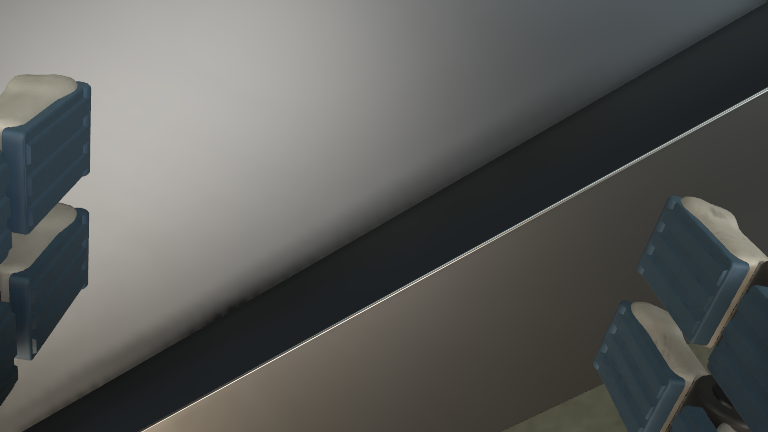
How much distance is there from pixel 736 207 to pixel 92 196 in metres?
0.409

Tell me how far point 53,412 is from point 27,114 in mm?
529

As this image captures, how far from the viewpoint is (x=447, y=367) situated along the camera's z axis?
435 mm

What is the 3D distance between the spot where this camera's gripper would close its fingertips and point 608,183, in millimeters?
259

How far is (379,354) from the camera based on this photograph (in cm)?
42.8

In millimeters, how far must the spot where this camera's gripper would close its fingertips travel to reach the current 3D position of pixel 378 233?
326

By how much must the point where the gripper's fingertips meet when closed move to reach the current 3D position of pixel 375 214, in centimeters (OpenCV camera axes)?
(-0.3, -0.6, 33.2)

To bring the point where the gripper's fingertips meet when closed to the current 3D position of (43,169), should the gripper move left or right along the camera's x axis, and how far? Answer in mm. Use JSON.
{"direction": "left", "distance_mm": 55}

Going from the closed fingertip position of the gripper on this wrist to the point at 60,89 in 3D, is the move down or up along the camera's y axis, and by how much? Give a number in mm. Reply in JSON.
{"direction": "up", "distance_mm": 28}

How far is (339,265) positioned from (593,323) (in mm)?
172

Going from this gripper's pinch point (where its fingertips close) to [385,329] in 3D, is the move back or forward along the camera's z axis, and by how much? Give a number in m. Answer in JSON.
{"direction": "forward", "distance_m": 0.269}

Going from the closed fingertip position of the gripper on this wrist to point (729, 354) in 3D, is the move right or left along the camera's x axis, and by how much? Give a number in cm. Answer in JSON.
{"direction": "right", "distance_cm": 6.3}

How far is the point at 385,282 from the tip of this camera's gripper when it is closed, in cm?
27.2

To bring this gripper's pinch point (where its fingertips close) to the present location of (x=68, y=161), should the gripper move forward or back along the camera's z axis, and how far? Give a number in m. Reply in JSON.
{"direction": "back", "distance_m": 0.022}

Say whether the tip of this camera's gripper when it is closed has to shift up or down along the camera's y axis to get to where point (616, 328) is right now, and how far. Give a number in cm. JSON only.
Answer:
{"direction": "down", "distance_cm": 2.1}

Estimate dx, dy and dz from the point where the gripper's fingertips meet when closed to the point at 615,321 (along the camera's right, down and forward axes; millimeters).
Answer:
(57, 20, 9)

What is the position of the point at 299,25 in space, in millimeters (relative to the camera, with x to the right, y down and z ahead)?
(-52, -117, 417)

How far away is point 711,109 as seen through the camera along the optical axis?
0.365m

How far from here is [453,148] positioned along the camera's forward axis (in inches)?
18.10

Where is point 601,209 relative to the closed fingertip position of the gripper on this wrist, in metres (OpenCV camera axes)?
(0.125, -0.009, 0.233)
